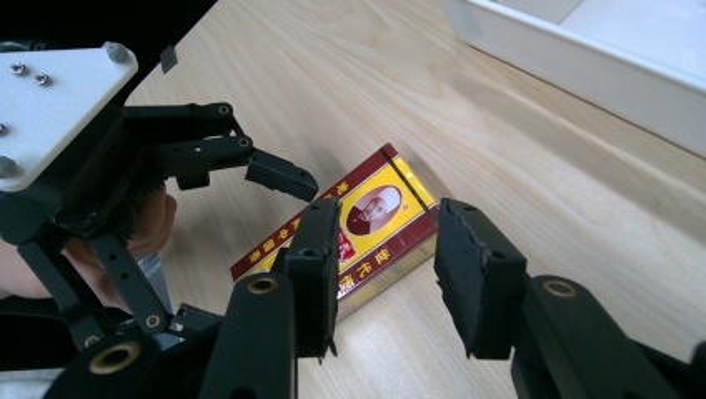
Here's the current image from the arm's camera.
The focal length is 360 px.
Which sits in front relative to the camera, the spot at pixel column 242, row 50 or the spot at pixel column 318, row 138?

Pretty sure it's the spot at pixel column 318, row 138.

How much more distant from the viewpoint is the spot at pixel column 448, row 315 than the spot at pixel column 512, row 311?

By about 9.8 centimetres.

Does the spot at pixel column 510, row 80 lie farther from the camera than the spot at pixel column 651, row 88? Return a boolean.

True

The spot at pixel column 268, row 255: less than 40 centimetres from camera? Return a boolean.

True

Based on this photo, what's the distance between the spot at pixel column 510, row 80 and the spot at pixel column 242, row 50?

About 26.8 centimetres.

